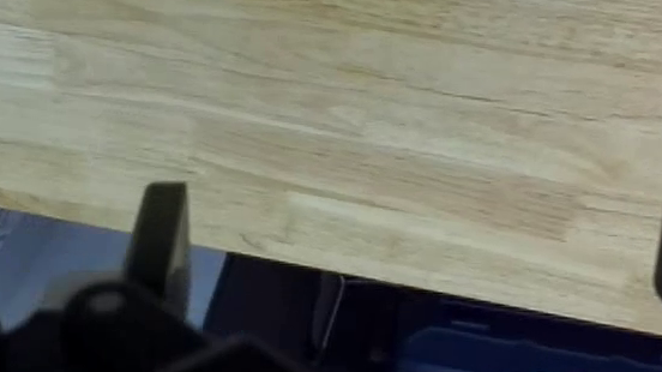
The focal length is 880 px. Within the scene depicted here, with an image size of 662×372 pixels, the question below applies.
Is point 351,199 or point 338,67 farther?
point 351,199

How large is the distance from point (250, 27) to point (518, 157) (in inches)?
8.26

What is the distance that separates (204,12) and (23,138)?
19.3cm

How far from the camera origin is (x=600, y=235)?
0.662 m

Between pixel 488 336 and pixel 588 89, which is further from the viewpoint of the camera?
pixel 488 336

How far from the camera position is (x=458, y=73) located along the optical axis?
599 millimetres

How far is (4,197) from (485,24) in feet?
1.350

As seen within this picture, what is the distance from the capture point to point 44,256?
4.492ft

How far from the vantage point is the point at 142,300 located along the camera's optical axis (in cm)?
11.6

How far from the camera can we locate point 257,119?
639mm

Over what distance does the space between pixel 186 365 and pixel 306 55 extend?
1.704ft

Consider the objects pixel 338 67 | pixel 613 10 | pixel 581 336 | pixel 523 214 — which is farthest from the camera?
pixel 581 336

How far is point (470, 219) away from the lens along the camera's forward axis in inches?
26.29

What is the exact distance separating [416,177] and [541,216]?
9.5cm

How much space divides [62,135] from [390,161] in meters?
0.252

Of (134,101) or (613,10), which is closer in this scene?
(613,10)

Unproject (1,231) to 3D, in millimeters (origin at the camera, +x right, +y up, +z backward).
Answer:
(-486, -67, -1275)

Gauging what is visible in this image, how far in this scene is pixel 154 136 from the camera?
25.95 inches

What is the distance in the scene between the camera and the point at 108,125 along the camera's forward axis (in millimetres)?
658

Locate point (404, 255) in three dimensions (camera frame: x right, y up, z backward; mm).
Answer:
(56, -53, -696)

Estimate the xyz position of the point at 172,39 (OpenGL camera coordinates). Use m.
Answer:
(-0.112, 0.104, -0.608)

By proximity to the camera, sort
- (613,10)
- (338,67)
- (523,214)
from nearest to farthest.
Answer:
(613,10) → (338,67) → (523,214)

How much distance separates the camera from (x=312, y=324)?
1181mm
